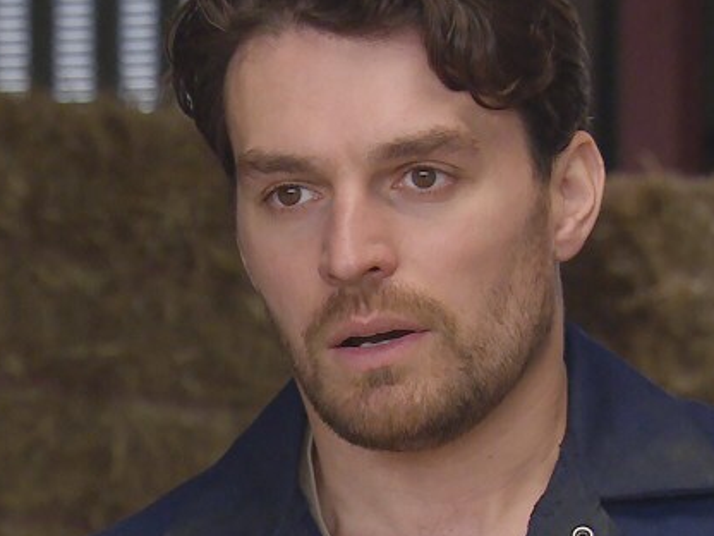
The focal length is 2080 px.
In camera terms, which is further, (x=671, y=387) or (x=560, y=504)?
(x=671, y=387)

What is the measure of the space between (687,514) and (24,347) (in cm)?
181

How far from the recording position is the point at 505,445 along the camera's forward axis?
7.34 feet

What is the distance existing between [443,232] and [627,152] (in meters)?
4.44

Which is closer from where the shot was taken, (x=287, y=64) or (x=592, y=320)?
(x=287, y=64)

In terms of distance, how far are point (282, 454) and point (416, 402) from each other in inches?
11.2

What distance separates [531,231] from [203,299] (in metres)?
1.64

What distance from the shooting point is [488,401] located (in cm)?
216

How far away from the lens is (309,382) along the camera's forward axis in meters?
2.16

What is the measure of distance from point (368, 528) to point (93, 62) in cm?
430

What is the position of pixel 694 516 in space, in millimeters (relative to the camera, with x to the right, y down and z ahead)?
(342, 252, 2125)

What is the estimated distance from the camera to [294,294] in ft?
7.06

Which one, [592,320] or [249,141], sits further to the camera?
[592,320]

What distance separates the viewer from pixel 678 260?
3918mm

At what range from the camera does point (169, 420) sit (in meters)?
3.74

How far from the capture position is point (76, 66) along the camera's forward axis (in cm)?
640

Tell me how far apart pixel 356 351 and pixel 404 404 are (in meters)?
0.07

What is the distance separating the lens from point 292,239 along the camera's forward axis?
7.07 feet

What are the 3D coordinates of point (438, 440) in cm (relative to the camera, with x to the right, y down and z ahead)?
(8, 18, 216)

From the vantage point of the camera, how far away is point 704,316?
390 cm

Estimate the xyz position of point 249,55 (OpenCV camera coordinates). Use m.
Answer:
(-0.11, -0.22, 2.20)
